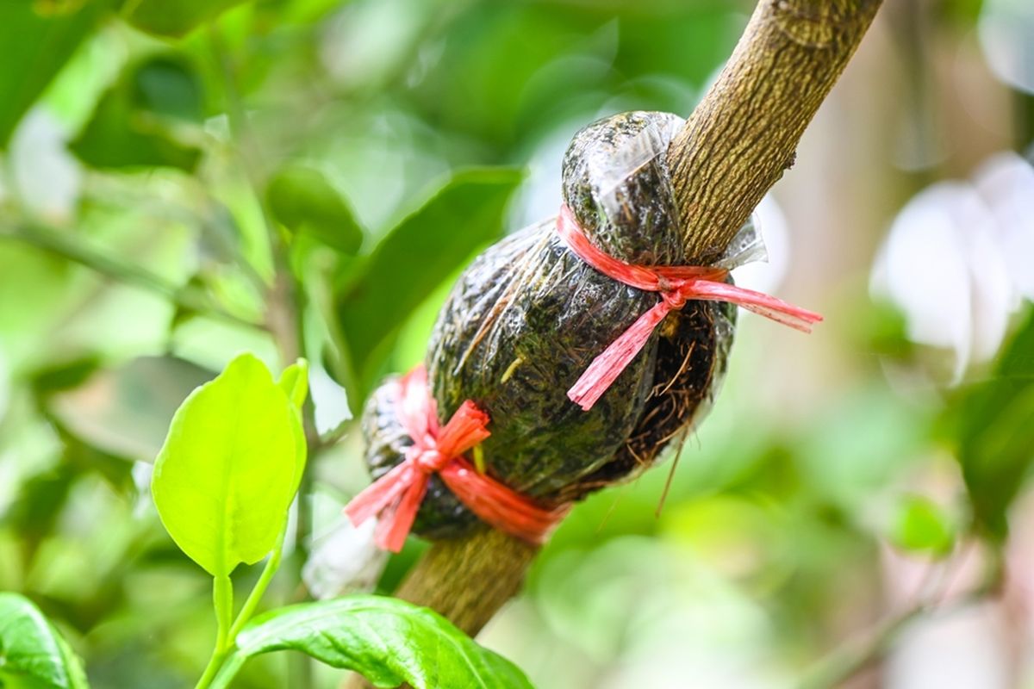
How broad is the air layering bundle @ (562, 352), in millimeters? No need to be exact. 64 mm
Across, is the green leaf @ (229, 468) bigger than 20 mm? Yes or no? yes
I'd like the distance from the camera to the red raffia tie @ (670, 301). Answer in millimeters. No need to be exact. 327 mm
